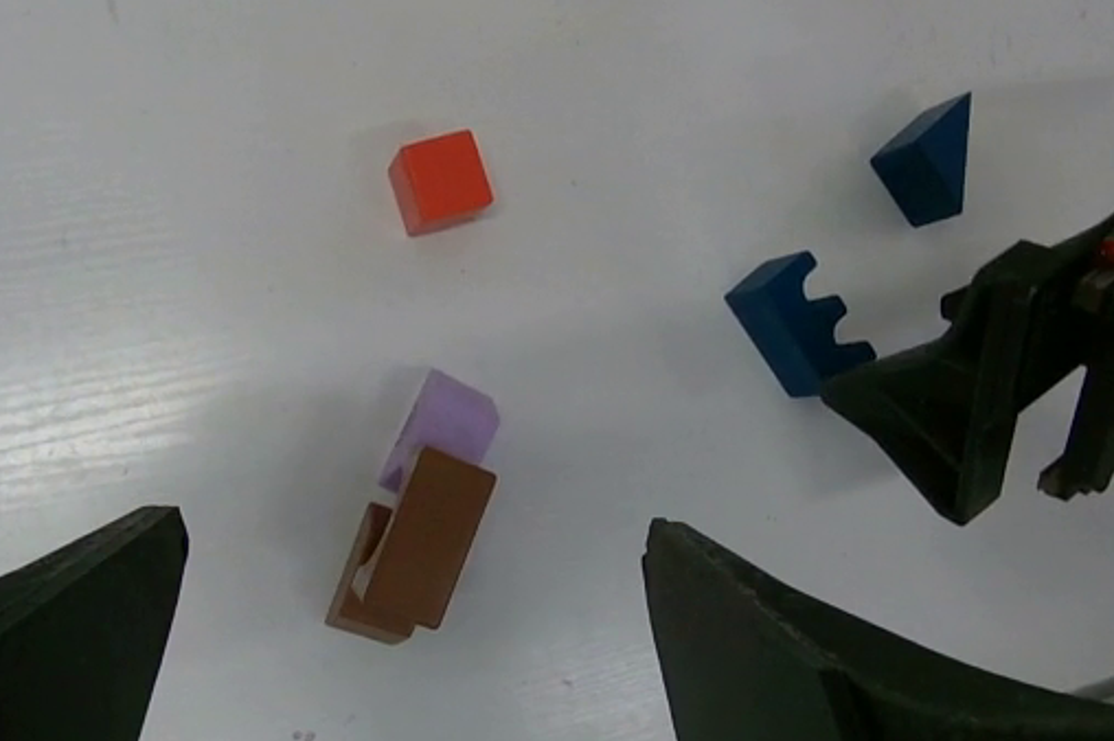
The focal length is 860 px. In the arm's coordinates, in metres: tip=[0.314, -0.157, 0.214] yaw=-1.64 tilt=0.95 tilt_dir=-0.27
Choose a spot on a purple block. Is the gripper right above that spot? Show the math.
Purple block: at (455, 419)
Spot straight below the gripper: (296, 496)
Gap right in the image ≈ 0.058 m
Gap up in the image ≈ 0.031 m
Image right, in the arm's axes = (cos(yaw), sin(yaw)) = (cos(-1.64), sin(-1.64)) = (-0.069, -0.998)
Image up, in the arm's axes = (-sin(yaw), cos(yaw)) = (0.998, -0.069)
Move = gap right × image right + gap up × image up = 0.058 × (-0.069, -0.998) + 0.031 × (0.998, -0.069) = (0.027, -0.060) m
New position = tip + move = (0.314, -0.157) + (0.027, -0.060) = (0.341, -0.217) m
Length of the move = √(0.027² + (-0.060)²) = 0.066 m
Lined up (within 0.02 m)? 0.066 ≥ 0.02, so no
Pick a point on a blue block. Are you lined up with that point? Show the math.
Blue block: at (790, 329)
Spot straight below the gripper: (296, 496)
Gap right in the image ≈ 0.204 m
Gap up in the image ≈ 0.072 m
Image right, in the arm's axes = (cos(yaw), sin(yaw)) = (cos(-1.64), sin(-1.64)) = (-0.069, -0.998)
Image up, in the arm's axes = (-sin(yaw), cos(yaw)) = (0.998, -0.069)
Move = gap right × image right + gap up × image up = 0.204 × (-0.069, -0.998) + 0.072 × (0.998, -0.069) = (0.058, -0.209) m
New position = tip + move = (0.314, -0.157) + (0.058, -0.209) = (0.372, -0.366) m
Length of the move = √(0.058² + (-0.209)²) = 0.217 m
Lined up (within 0.02 m)? 0.217 ≥ 0.02, so no
